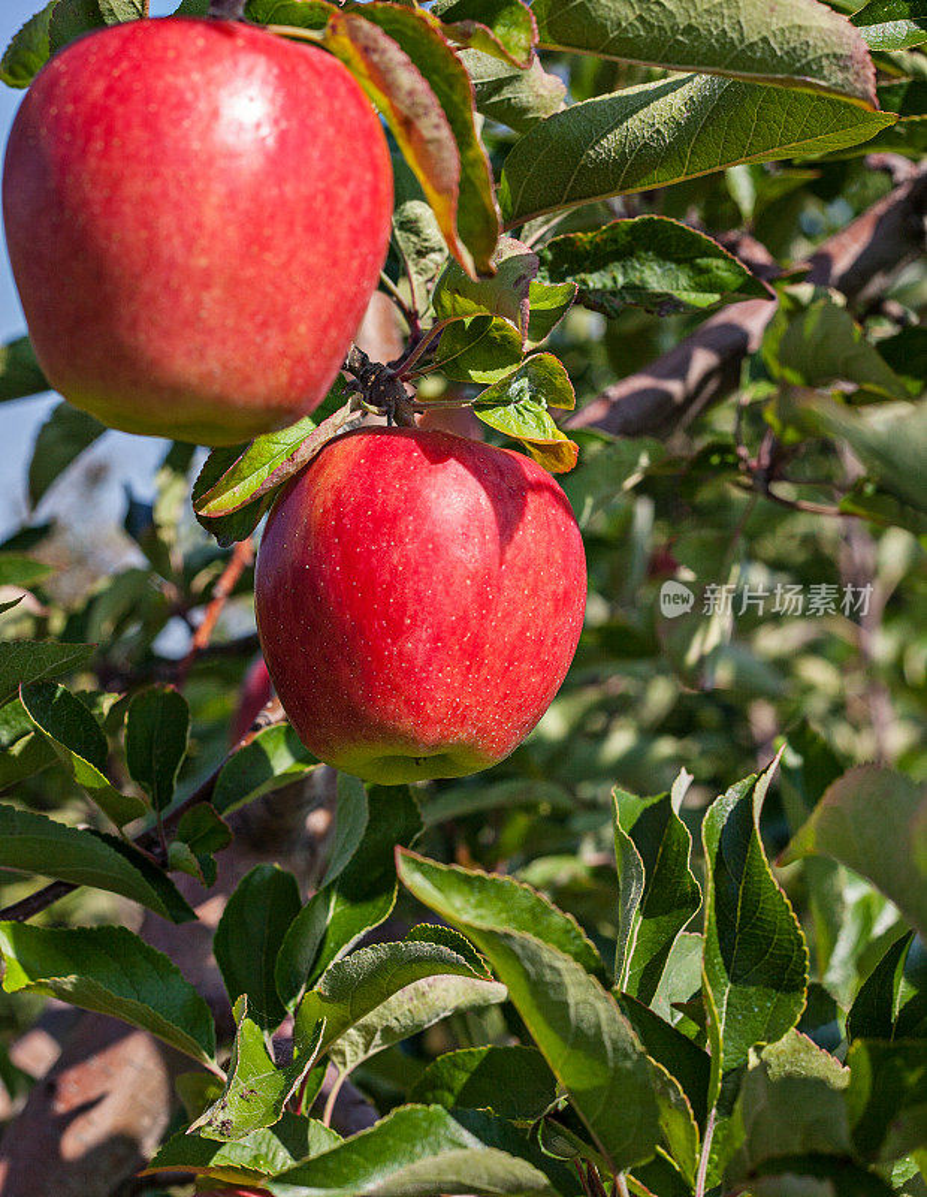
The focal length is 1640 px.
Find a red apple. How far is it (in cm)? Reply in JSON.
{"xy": [417, 602], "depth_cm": 35.7}
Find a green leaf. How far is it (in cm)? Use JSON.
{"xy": [670, 141], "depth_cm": 37.7}
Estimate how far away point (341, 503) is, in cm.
35.7
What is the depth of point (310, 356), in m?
0.320
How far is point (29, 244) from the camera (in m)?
0.313
